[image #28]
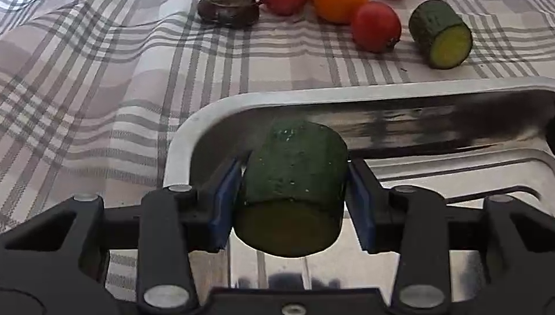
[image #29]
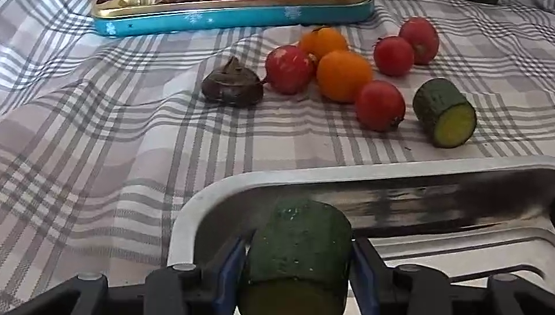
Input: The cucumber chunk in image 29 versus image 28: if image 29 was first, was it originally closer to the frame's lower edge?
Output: Yes.
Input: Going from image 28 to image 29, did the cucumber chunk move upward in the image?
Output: No.
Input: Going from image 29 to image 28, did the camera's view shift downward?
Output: Yes.
